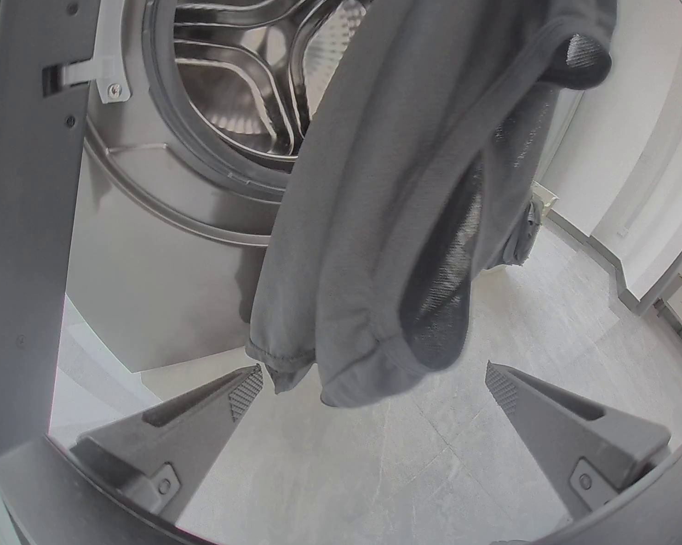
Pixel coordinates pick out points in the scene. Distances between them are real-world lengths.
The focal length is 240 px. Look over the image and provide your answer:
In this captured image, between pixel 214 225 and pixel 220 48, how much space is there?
33.6 cm

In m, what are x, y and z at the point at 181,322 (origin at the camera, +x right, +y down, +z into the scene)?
(-0.217, 0.071, 0.296)

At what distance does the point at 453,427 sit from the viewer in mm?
386

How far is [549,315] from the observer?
68.4 cm

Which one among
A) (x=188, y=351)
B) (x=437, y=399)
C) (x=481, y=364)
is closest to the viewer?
(x=188, y=351)

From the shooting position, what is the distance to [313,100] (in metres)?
0.438

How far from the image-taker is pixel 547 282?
86.0cm

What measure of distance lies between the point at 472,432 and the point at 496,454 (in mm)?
71

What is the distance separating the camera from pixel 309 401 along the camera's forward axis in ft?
1.265

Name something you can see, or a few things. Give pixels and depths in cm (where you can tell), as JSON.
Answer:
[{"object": "steel drum", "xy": [241, 69], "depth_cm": 32.4}, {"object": "hem", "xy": [342, 363]}]

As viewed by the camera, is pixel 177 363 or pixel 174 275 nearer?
pixel 174 275

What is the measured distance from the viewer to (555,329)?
0.638 metres

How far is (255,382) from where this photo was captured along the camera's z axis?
0.332 ft

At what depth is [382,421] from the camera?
0.383 meters

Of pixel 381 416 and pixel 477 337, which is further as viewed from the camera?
pixel 477 337

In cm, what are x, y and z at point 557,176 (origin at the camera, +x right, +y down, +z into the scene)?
(185.0, -79.7, 145.7)

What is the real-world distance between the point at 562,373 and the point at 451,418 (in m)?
0.446

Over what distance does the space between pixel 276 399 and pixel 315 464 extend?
0.122 meters
